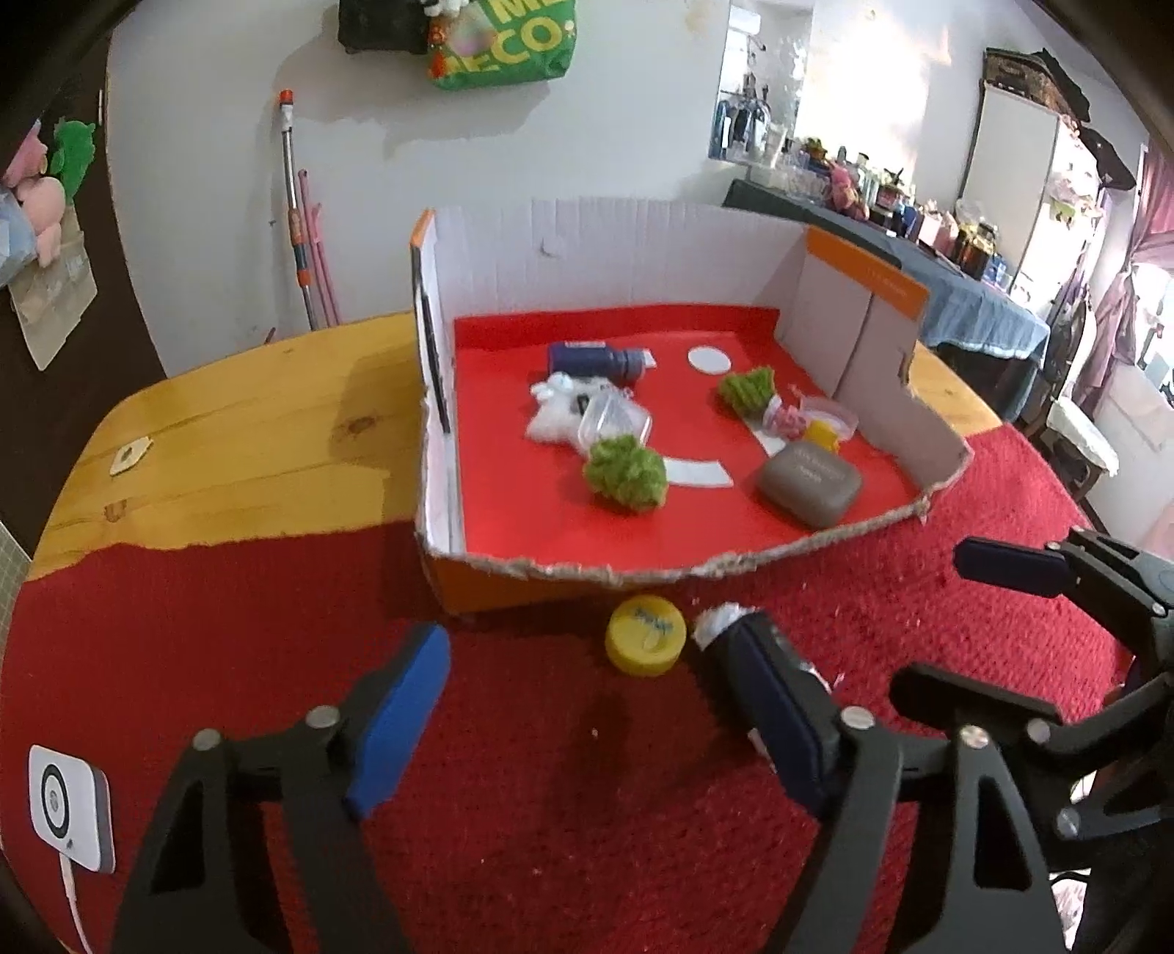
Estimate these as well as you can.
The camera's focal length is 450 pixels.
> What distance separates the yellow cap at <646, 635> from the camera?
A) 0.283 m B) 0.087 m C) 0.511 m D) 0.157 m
D)
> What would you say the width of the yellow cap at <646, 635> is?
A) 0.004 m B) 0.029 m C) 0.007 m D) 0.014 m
B)
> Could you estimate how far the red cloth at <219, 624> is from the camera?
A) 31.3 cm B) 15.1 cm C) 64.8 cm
B)
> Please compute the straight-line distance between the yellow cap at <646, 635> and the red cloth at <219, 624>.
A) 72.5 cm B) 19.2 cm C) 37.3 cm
B)
